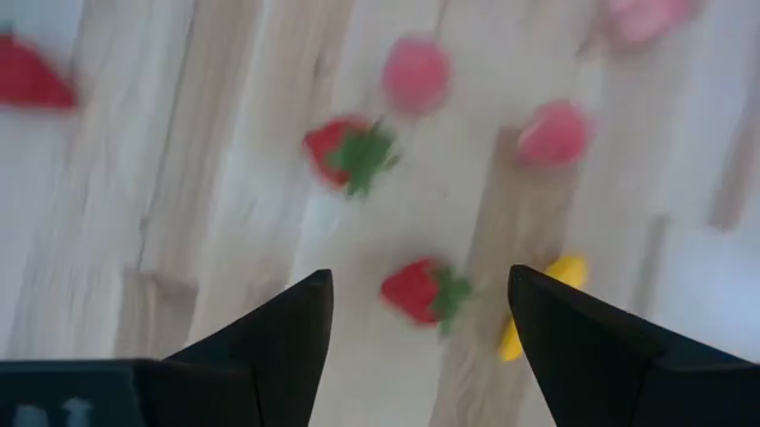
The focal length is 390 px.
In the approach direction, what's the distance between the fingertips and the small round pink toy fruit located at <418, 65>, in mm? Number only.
88
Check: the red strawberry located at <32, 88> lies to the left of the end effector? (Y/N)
Y
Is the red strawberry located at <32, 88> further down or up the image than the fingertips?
up
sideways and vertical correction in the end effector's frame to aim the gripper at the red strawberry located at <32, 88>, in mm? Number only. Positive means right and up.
(-170, 52)
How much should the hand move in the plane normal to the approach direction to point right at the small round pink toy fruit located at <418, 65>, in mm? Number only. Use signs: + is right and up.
(5, 61)
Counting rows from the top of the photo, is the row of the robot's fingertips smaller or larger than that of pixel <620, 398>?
smaller
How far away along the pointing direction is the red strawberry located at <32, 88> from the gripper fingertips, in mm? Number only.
86
